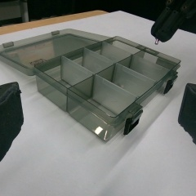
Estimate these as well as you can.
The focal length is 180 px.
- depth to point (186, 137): 0.226 m
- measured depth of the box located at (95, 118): 0.190 m
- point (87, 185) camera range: 0.160 m
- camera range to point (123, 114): 0.182 m
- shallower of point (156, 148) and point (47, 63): point (156, 148)
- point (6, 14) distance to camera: 1.420 m
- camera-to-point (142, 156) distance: 0.193 m
